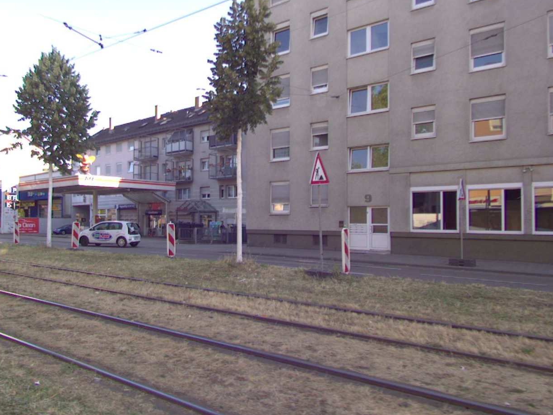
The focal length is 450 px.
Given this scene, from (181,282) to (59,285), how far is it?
9.36 ft

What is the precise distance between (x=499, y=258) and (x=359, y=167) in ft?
24.4

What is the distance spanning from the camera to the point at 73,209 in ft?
203

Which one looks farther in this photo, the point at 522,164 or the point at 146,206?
the point at 146,206

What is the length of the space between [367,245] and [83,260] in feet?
40.9

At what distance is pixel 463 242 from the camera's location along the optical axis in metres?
16.6

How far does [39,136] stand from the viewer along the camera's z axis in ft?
53.2

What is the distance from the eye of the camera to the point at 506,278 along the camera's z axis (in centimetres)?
1455

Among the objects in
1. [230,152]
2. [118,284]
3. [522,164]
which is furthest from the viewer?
[230,152]

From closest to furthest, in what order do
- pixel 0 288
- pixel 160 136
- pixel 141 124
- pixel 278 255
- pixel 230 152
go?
pixel 0 288 < pixel 278 255 < pixel 230 152 < pixel 160 136 < pixel 141 124

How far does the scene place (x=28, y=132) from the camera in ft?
54.2

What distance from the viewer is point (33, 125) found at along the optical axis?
16.0m

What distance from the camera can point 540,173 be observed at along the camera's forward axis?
58.4 ft

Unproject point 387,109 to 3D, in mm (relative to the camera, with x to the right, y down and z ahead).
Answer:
(4765, -4214, 20743)

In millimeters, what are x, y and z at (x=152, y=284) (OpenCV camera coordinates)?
(-2963, 1777, 10436)

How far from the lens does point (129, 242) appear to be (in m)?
23.9

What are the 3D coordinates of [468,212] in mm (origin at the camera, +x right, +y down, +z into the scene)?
(7399, 186, 18928)

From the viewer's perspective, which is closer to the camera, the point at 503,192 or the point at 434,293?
the point at 434,293

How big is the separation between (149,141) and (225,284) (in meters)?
44.6

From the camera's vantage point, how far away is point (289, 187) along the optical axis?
23.3m

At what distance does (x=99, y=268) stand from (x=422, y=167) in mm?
13679

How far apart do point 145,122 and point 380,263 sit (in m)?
50.3

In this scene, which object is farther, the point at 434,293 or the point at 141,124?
the point at 141,124
